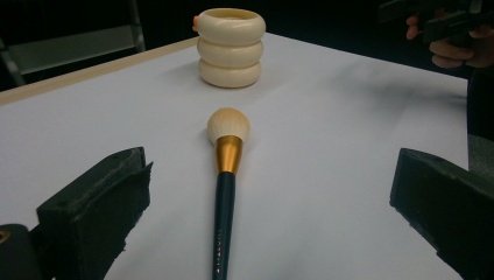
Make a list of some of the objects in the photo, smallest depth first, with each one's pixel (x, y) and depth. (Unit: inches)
makeup brush: [228, 128], 10.4 in
cream ribbed cup: [230, 46], 13.9 in

